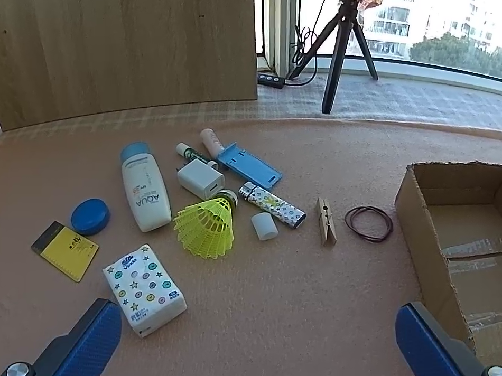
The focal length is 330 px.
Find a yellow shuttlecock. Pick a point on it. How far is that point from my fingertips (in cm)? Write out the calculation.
Where the fingertips would meet: at (259, 298), depth ≈ 12.9 cm
Yellow shuttlecock: at (203, 224), depth ≈ 30.9 cm
Forward = object depth − fingertip depth = 30.9 − 12.9 = 18.0 cm
Right of the fingertips ≈ -5.1 cm
Down from the fingertips ≈ -2.1 cm
Straight-line distance = √(forward² + right² + down²) = √(18.0² + (-5.1)² + (-2.1)²) = 18.8 cm
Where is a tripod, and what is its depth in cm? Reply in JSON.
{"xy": [347, 24], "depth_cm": 44.9}
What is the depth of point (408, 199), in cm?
31.6
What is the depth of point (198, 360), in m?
0.256
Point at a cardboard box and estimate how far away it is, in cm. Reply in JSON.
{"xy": [494, 272], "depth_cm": 29.1}
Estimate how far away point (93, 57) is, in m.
0.462
